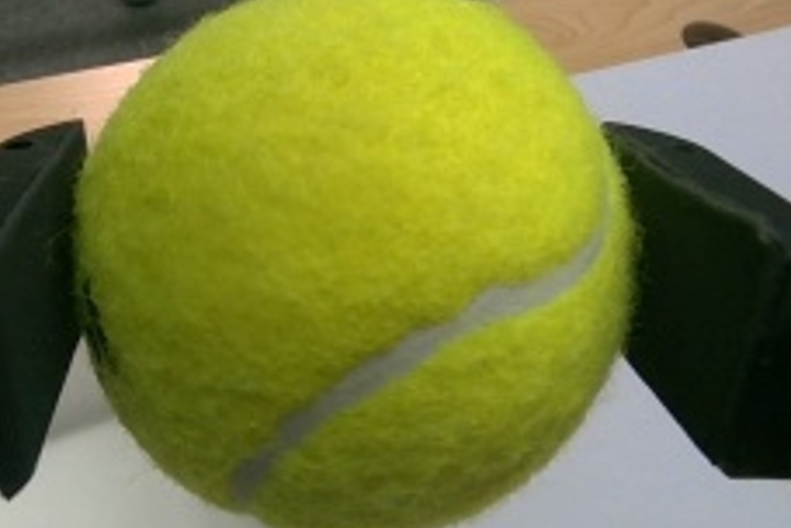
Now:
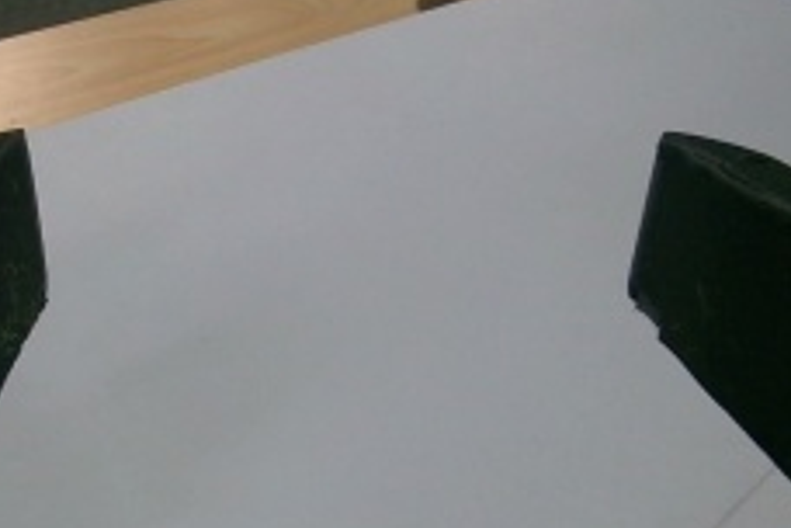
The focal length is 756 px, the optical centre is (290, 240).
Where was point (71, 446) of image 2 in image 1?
hidden
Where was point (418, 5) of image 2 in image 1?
[684, 38]
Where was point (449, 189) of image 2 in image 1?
hidden
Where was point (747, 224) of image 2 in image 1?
on the gripper
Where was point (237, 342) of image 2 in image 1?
hidden
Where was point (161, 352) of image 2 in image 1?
hidden
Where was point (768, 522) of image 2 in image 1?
out of view
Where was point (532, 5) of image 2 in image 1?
out of view
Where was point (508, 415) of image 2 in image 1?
[783, 504]
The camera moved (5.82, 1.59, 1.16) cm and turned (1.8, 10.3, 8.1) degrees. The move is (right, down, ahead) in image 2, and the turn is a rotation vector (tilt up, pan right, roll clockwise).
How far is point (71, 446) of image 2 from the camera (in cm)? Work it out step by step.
In image 1: hidden, so can't triangulate
Depth ≈ 25.2 cm
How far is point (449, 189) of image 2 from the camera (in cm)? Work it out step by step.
In image 1: hidden, so can't triangulate
Depth ≈ 36.7 cm
